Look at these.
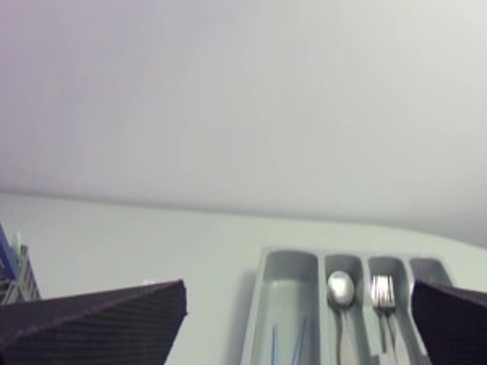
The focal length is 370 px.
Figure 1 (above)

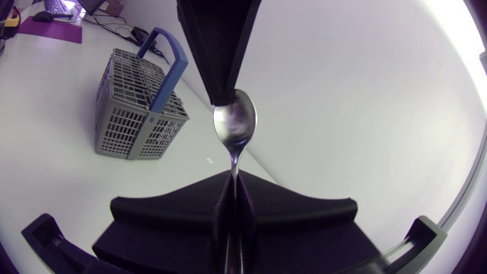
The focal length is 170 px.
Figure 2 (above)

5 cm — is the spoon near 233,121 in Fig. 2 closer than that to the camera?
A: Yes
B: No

B: No

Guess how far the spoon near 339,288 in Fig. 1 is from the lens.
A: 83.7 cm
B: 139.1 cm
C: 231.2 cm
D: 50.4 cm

D: 50.4 cm

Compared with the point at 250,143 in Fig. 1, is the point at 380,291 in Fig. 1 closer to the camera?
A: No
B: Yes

B: Yes

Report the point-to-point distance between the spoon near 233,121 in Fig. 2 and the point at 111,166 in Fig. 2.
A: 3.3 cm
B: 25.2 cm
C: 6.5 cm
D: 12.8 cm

B: 25.2 cm

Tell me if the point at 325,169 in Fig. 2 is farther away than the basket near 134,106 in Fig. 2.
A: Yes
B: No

A: Yes

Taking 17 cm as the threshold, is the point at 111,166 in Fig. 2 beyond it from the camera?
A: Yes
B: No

A: Yes

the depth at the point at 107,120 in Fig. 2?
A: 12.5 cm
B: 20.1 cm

B: 20.1 cm

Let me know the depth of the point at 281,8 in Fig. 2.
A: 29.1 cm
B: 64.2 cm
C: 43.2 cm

B: 64.2 cm

